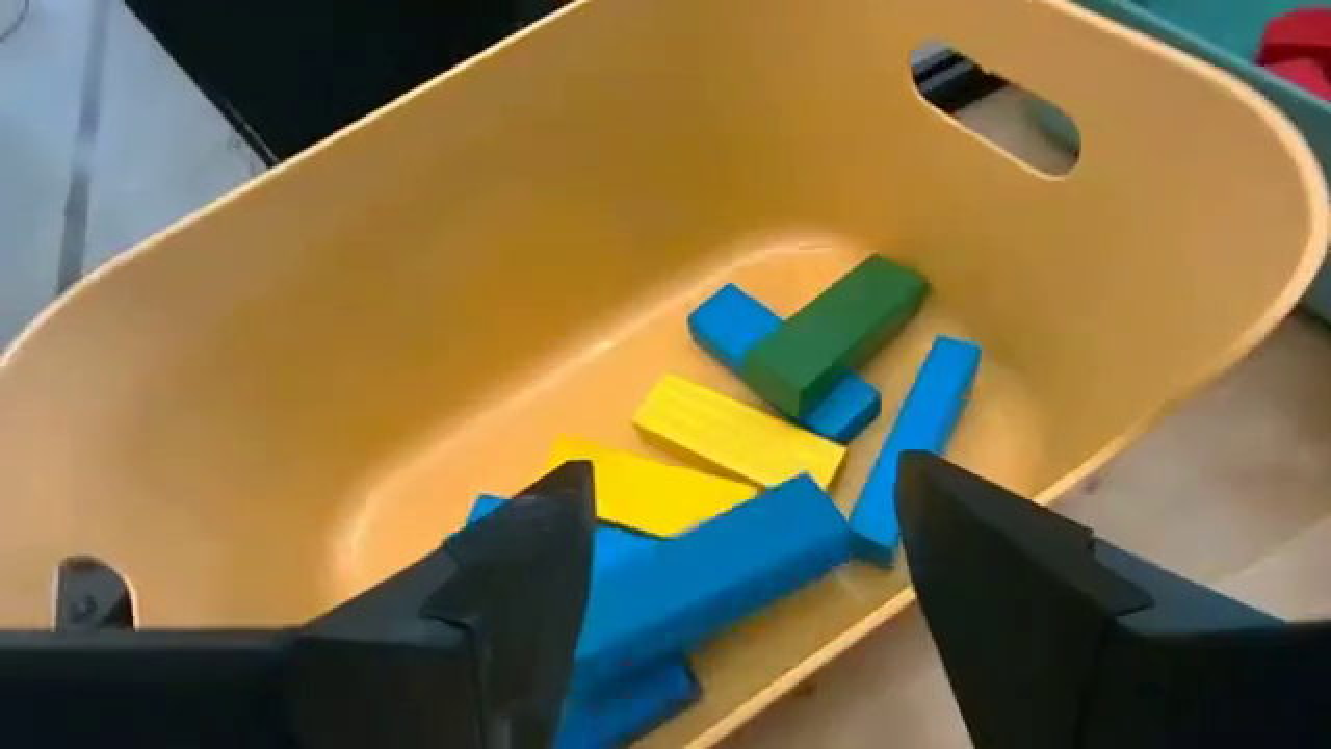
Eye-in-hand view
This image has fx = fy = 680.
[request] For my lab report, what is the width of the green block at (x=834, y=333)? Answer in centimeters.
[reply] 2.7 centimeters
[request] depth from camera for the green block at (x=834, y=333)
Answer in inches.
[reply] 9.2 inches
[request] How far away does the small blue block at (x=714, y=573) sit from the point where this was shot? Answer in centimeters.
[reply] 18.8 centimeters
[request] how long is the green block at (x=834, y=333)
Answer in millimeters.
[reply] 71 millimeters
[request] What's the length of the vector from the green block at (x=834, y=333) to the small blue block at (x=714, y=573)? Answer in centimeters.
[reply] 9.4 centimeters
